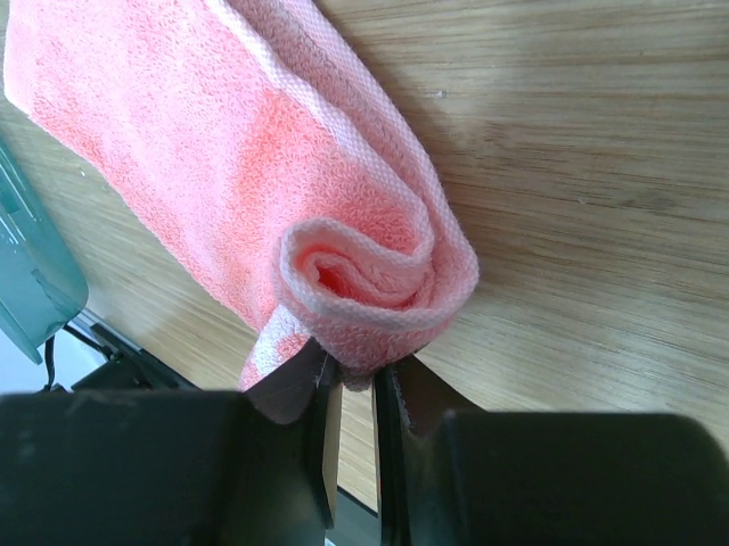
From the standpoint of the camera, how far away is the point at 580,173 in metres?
0.09

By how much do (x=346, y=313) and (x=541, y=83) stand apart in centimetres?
6.3

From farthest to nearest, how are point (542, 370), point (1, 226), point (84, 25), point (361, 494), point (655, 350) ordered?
point (1, 226) > point (361, 494) > point (84, 25) > point (542, 370) > point (655, 350)

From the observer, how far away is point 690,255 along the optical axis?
0.09 m

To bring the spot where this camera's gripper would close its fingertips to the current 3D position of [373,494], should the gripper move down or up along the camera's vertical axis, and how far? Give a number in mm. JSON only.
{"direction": "down", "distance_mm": 121}

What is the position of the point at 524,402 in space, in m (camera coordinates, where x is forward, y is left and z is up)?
(0.144, -0.051, -0.042)

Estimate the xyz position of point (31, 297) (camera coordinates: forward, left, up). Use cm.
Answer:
(41.4, 31.4, -2.3)

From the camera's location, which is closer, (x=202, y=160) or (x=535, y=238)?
(x=535, y=238)

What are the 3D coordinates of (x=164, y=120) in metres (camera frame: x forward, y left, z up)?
(0.154, 0.070, 0.053)

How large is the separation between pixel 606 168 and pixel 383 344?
60 mm

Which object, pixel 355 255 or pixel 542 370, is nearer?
pixel 355 255

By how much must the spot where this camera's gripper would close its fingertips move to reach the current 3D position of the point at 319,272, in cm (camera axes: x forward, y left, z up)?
(-4.0, 0.9, 1.8)

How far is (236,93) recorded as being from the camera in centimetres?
12.5

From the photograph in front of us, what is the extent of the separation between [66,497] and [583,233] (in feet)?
0.34

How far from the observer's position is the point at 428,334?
10.7 cm

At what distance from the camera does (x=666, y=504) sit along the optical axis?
29 millimetres

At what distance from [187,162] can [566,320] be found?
134mm

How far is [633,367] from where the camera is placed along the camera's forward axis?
0.11m

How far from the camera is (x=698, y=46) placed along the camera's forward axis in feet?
0.24

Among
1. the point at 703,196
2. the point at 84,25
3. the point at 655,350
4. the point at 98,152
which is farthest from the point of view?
the point at 98,152

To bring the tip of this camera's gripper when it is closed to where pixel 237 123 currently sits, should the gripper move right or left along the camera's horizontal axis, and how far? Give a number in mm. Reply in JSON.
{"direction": "left", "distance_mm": 35}

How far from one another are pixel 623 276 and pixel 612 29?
0.05 m

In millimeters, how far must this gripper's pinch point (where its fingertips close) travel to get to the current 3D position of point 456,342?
33

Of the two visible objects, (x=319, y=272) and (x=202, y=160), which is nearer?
(x=319, y=272)

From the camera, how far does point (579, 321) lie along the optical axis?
0.12 meters

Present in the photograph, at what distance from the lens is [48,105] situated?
19.5cm

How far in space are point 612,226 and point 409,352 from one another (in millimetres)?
53
